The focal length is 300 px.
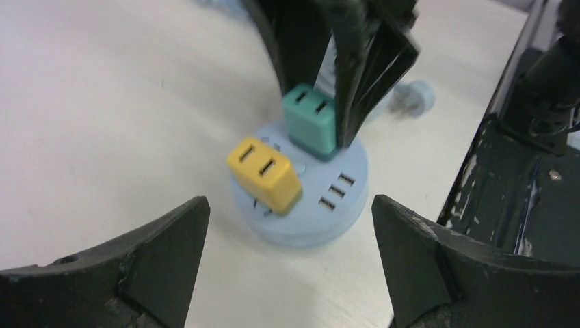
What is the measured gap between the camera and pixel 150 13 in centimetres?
38.4

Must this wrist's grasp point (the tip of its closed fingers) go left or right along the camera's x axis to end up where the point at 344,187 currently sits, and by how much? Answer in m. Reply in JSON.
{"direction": "right", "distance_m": 0.038}

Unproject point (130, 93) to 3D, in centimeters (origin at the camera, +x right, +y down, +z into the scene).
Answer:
(-17.0, -7.4, 30.4)

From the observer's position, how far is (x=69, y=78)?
12.11 inches

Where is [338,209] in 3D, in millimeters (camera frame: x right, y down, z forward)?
(30, 31, 205)

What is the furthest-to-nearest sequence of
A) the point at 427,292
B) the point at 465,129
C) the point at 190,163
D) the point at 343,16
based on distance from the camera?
1. the point at 465,129
2. the point at 190,163
3. the point at 343,16
4. the point at 427,292

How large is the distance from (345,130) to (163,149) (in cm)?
17.2

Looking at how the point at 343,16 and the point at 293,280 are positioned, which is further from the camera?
the point at 293,280

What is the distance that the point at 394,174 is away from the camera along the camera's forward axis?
11.23 inches

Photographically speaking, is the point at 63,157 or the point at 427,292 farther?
the point at 63,157

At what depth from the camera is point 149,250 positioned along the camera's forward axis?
87mm

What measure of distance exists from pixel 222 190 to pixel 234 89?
0.12 metres

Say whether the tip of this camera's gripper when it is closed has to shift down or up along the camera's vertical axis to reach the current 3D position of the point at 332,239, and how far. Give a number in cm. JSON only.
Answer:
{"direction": "down", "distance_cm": 3.8}

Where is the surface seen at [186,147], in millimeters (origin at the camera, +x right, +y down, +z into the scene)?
(-101, -16, 276)

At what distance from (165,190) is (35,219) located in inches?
3.75

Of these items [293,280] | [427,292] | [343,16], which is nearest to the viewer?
[427,292]

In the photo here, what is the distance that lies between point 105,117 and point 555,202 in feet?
1.45

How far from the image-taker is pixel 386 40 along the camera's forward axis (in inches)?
6.87

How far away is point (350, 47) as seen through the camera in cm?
14.6

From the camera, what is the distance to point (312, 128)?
20.0 centimetres

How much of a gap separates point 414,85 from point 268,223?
0.21 m

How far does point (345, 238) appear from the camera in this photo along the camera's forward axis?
0.801ft

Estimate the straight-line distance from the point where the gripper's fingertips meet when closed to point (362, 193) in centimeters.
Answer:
7.7

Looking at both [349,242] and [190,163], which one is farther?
[190,163]

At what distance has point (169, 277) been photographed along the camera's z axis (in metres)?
0.10

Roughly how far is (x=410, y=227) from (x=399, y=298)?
31mm

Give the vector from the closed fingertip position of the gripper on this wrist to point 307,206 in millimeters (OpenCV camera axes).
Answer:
(11, 11, 59)
